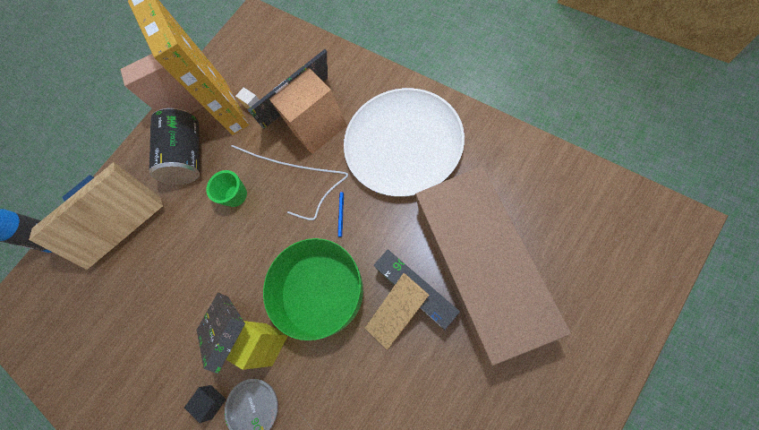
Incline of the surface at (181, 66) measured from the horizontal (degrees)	90
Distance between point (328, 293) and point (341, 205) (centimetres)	13.7
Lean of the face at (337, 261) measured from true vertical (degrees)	89
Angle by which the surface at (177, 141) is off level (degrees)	40
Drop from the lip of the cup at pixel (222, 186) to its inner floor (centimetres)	3.8
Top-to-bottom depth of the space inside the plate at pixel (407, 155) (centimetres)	1.7
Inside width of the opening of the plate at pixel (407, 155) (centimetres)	18.3
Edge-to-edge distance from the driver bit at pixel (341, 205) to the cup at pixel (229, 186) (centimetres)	15.7
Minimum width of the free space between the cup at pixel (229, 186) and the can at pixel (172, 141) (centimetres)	3.7
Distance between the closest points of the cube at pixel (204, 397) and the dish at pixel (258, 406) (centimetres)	0.6
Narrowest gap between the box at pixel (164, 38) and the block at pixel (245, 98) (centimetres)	0.8
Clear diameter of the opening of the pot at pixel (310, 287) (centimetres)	13.4
